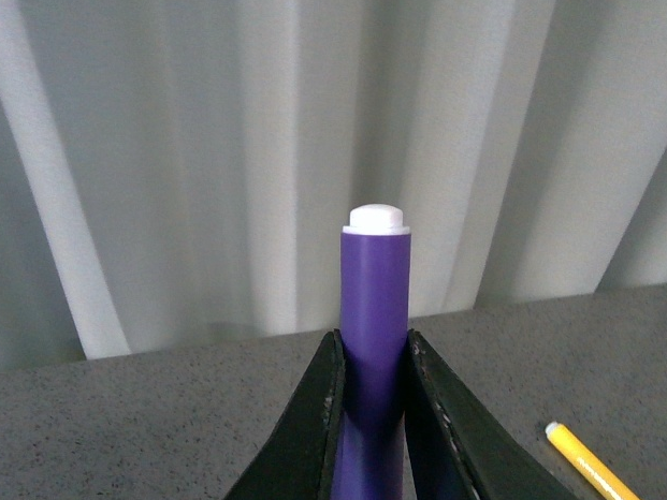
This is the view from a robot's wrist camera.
In camera coordinates, the spot at pixel (x=396, y=214) has a depth of 3.7 inches.
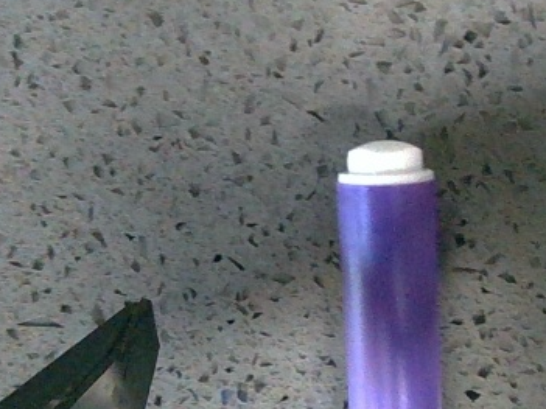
In camera coordinates, the spot at pixel (x=122, y=397) has a depth of 3.5 inches.
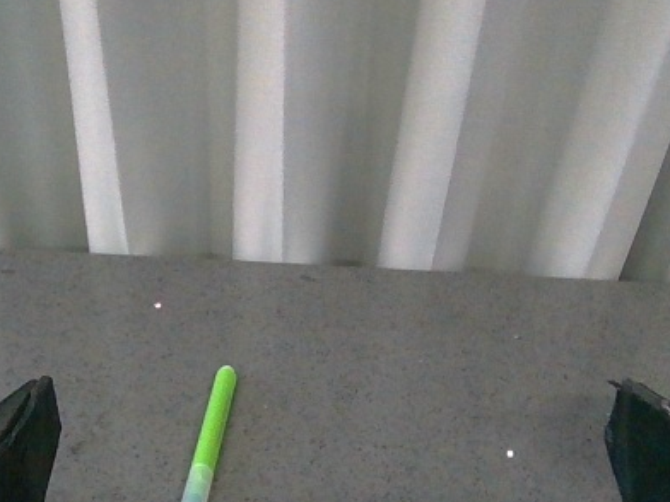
In camera coordinates, the spot at pixel (x=146, y=485) has a depth of 16.7 inches.
